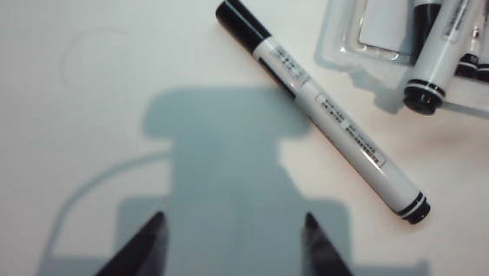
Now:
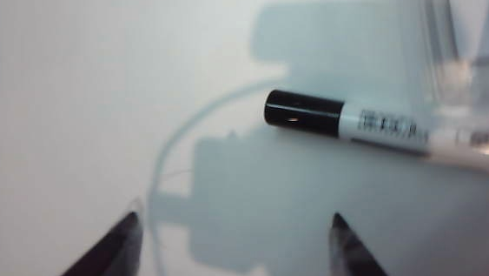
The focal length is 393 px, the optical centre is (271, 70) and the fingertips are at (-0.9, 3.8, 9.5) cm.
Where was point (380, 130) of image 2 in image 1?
[281, 63]
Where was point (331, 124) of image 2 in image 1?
[254, 39]
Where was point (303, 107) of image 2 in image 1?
[245, 18]
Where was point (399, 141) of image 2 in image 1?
[286, 78]
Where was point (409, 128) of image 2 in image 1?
[297, 73]
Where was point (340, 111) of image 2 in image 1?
[265, 37]
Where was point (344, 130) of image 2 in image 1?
[260, 49]
